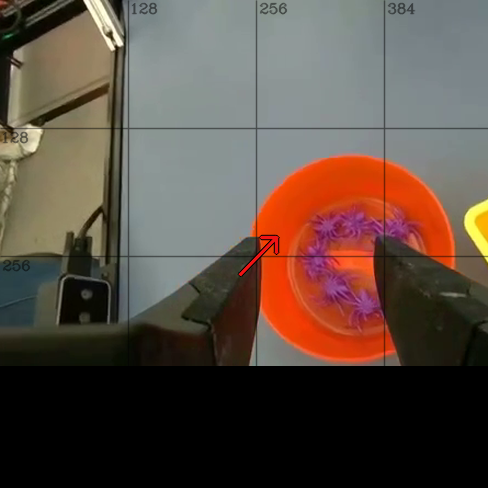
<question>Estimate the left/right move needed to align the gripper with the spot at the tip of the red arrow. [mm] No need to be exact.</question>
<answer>15mm left</answer>
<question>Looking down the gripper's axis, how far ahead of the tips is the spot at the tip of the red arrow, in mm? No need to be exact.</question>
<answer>123mm</answer>
